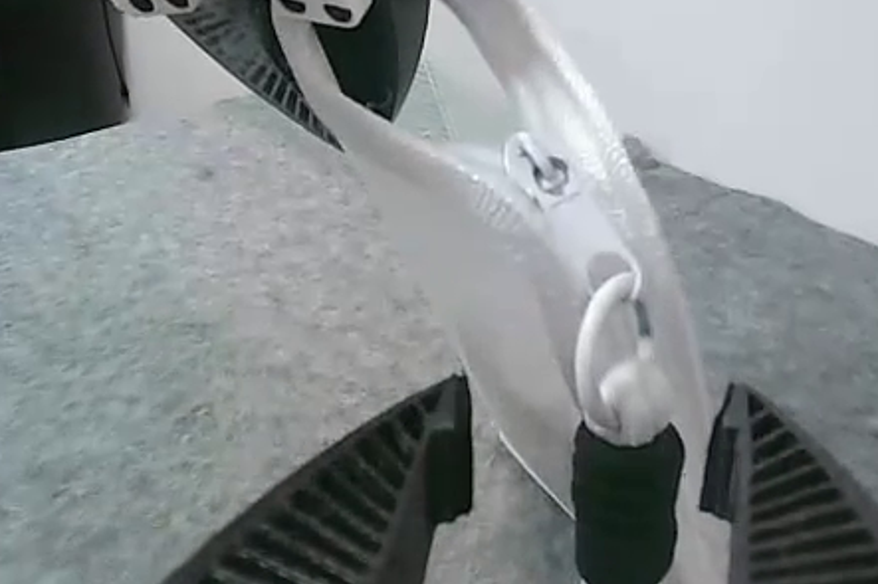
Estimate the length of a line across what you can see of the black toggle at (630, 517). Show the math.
Actual size ≈ 1.7 cm
Edge pixels: (574, 516), (676, 519)
Size in pixels = √((676 − 574)² + (519 − 516)²) = 102 px
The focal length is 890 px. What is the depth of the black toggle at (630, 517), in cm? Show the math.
Depth = focal length × actual size ÷ size in pixels = 890 × 1.7 ÷ 102 = 14.8 cm
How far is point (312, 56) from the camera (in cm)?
18.6
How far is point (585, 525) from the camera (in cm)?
15.3
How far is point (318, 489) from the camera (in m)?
0.101
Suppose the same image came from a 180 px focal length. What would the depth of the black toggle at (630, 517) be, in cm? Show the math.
Depth = focal length × actual size ÷ size in pixels = 180 × 1.7 ÷ 102 = 3.0 cm
